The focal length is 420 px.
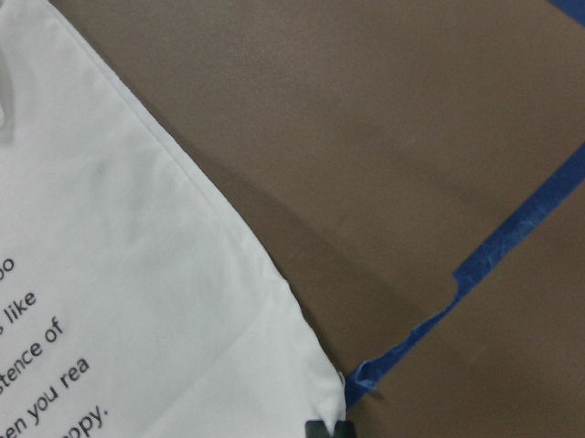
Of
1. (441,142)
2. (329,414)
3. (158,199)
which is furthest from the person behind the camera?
(158,199)

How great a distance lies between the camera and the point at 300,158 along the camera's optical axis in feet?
0.64

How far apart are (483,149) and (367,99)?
0.06m

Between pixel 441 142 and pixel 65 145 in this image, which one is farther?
pixel 65 145

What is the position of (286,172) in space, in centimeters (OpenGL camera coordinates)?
(-0.3, 2.1, -19.6)

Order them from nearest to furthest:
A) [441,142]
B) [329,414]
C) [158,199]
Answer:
[329,414]
[441,142]
[158,199]

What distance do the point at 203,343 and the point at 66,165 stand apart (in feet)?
0.38

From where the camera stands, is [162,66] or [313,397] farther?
[162,66]

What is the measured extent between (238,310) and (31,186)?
129 mm

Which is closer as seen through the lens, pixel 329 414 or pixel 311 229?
pixel 329 414

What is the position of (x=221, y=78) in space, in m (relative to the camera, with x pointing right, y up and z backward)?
(-0.036, 0.069, -0.209)

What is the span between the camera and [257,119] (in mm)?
202

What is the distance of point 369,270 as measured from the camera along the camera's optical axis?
0.18 meters

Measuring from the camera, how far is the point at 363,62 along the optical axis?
19.4 centimetres

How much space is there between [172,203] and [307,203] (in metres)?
0.07

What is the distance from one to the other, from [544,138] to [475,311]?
3.02 inches

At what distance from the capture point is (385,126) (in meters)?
0.19

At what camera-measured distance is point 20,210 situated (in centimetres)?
21.9

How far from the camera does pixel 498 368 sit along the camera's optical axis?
0.17 m

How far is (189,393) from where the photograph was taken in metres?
0.19

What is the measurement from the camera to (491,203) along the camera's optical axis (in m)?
0.17

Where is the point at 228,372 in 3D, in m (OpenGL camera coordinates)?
(-0.029, -0.069, -0.187)
